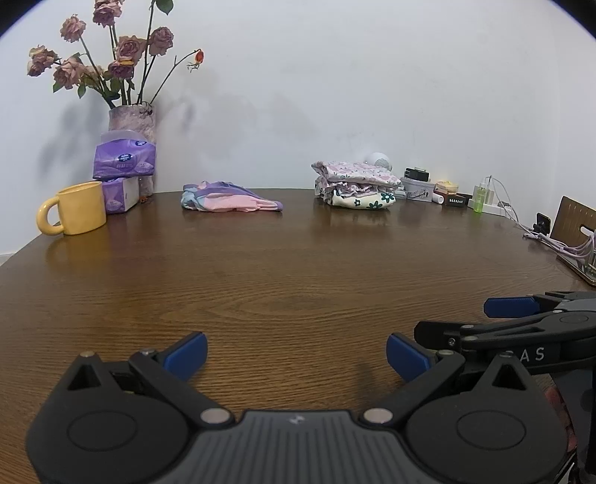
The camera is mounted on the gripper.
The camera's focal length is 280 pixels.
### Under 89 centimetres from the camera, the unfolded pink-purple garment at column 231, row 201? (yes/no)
Yes

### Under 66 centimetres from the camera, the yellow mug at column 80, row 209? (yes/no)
Yes

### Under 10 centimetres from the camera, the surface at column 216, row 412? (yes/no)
Yes

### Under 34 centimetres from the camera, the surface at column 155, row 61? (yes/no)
No

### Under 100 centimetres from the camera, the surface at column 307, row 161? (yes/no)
Yes

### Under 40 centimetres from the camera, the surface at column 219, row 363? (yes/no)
Yes

